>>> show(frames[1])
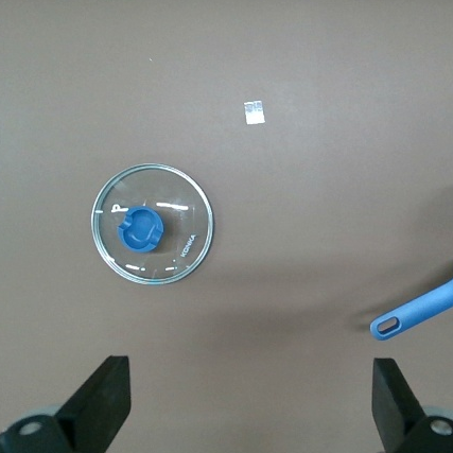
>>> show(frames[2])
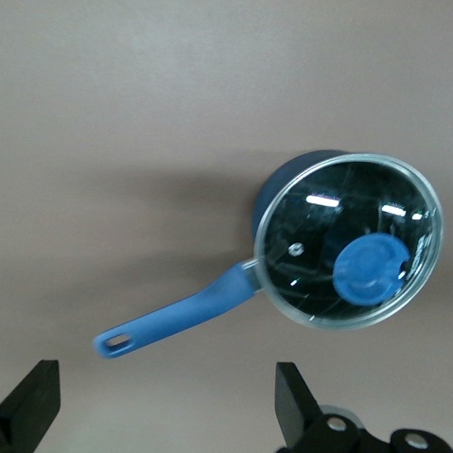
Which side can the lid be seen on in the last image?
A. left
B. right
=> B. right
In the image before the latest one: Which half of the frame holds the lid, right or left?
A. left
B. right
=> A. left
